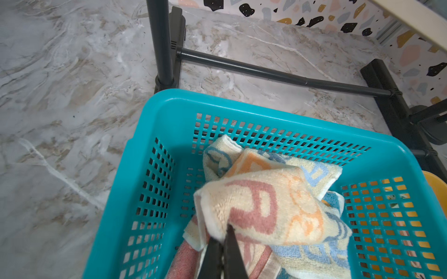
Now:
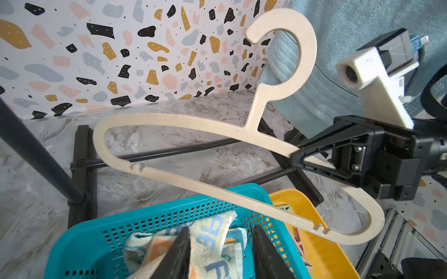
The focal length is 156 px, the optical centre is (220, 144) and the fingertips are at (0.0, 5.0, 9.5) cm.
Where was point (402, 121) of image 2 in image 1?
out of view
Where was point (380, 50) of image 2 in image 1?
out of view
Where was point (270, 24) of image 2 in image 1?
out of view
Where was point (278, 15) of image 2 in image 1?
out of view
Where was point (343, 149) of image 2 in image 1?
out of view
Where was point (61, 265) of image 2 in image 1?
[154, 127]
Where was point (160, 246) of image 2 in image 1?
[255, 163]
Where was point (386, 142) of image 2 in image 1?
out of view
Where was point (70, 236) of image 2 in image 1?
[167, 98]
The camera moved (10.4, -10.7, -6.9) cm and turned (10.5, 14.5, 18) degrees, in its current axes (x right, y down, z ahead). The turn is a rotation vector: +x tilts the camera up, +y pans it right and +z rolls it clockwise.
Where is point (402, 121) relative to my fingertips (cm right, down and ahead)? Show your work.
In image 1: out of view, so can't triangulate
Estimated depth ≈ 15.0 cm
Right of the camera = (x - centre x) · depth / focal length = (402 - 220) · 15.0 / 156 = 17.5 cm
Down from the camera = (y - centre y) · depth / focal length = (121 - 144) · 15.0 / 156 = -2.2 cm
Offset = (right, down, depth) - fingertips = (17.5, -2.2, 15.0) - (0.0, 5.0, 9.5) = (17.5, -7.2, 5.5) cm
Between the fingers? no
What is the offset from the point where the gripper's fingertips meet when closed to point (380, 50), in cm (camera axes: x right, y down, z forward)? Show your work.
In image 1: out of view, so can't triangulate
Estimated depth ≈ 14.1 cm
Right of the camera ≈ 14.4 cm
Down from the camera ≈ -8.0 cm
Offset = (right, down, depth) - fingertips = (14.4, -8.0, 14.1) - (0.0, 5.0, 9.5) = (14.4, -13.0, 4.6) cm
Between the fingers? no
